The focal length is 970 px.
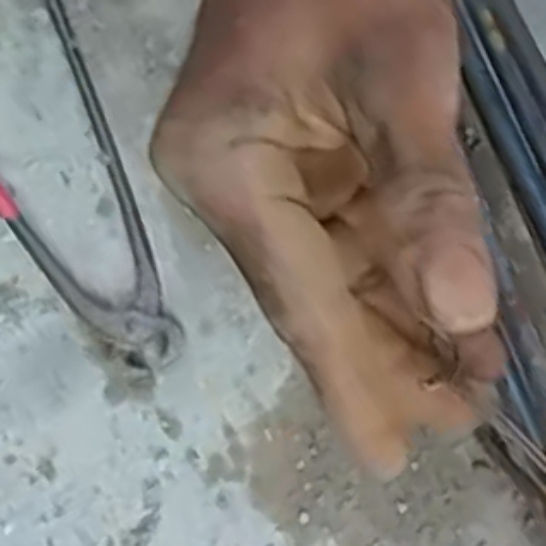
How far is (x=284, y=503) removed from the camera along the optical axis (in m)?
0.446

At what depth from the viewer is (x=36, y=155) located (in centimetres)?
47.9

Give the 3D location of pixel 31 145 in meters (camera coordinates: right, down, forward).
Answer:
(-0.117, -0.063, 0.480)

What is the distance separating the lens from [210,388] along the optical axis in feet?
1.507

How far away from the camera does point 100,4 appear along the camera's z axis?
1.588ft

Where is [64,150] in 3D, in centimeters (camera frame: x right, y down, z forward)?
(-10.1, -6.0, 47.7)

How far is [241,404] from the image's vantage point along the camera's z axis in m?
0.456

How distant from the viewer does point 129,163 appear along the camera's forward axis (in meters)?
0.473

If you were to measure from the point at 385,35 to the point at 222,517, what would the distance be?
29.3 cm

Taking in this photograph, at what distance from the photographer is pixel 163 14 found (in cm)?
47.8

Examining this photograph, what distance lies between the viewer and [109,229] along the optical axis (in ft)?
1.548

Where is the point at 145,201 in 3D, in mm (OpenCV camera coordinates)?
(-61, -35, 476)

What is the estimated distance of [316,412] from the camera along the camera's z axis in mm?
452
